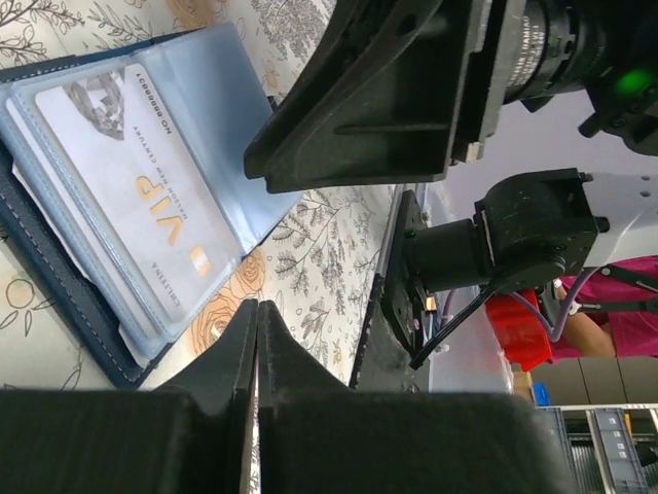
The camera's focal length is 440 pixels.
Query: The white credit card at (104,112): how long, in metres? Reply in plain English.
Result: Best guess, 0.086 m.
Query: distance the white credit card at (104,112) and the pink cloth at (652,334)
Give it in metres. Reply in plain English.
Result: About 1.670 m, straight-line.
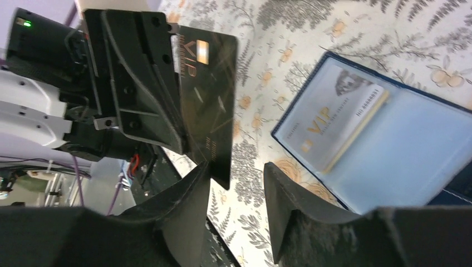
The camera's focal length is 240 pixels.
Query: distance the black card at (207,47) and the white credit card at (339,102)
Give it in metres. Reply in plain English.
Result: About 0.138 m, straight-line.
